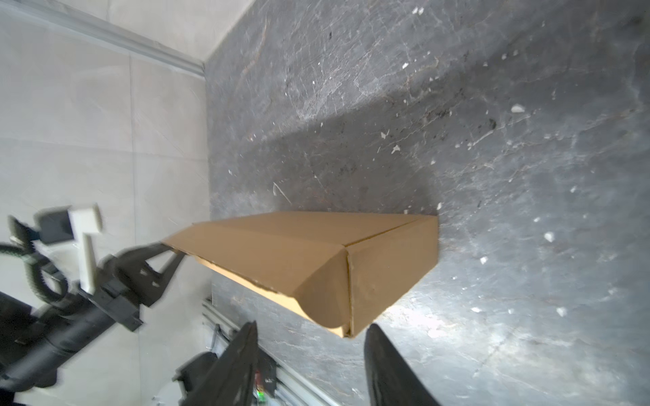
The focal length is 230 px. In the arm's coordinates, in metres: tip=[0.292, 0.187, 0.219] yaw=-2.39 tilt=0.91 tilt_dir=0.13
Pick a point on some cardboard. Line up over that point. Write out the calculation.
Cardboard: at (335, 265)
Going straight down, the gripper lands at: (451, 256)
Error right in the image ≈ -0.015 m
Error up in the image ≈ 0.018 m, after correcting for the viewing angle (in raw pixels, the point is below the landing spot)
Image right, in the arm's axes = (cos(yaw), sin(yaw)) = (cos(-2.39), sin(-2.39)) = (-0.731, -0.683)
Image up, in the arm's axes = (-sin(yaw), cos(yaw)) = (0.683, -0.731)
Move = error right * image right + error up * image up = -0.015 * (-0.731, -0.683) + 0.018 * (0.683, -0.731) = (0.023, -0.003) m
Target = tip + move = (0.292, 0.187) + (0.023, -0.003) = (0.315, 0.184) m
Length of the move = sqrt(0.023^2 + (-0.003)^2) = 0.023 m
Lined up to begin with (within 0.02 m)? 0.023 >= 0.02, so no
